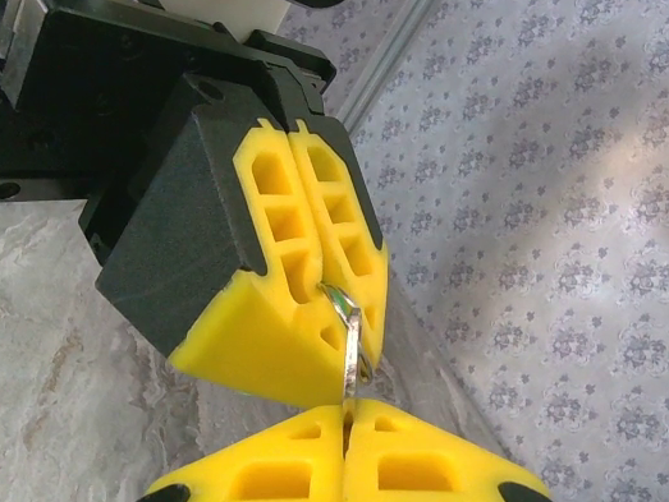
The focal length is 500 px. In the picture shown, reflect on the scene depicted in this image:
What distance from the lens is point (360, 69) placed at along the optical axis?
2.928ft

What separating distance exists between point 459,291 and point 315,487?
0.742m

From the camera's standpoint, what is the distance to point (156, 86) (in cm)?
11.2

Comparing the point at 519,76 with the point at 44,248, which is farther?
the point at 519,76

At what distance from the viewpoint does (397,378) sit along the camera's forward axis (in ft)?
2.241

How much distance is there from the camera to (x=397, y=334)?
2.486 ft

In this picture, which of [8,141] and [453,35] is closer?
[8,141]

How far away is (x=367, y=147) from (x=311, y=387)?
860mm

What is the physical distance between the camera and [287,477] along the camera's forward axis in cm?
7.3

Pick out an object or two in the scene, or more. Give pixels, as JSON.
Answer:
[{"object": "keyring", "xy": [348, 348]}]

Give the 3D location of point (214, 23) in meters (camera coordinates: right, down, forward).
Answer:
(-0.033, -0.062, 0.134)

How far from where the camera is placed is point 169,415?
48.3 centimetres

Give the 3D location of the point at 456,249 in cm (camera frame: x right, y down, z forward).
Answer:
(19.1, -0.2, 78.5)

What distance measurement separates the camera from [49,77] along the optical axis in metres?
0.096

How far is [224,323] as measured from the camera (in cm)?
10.3

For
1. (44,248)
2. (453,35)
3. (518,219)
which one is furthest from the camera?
(453,35)

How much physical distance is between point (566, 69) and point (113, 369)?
66.2cm

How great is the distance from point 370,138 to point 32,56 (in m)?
0.870
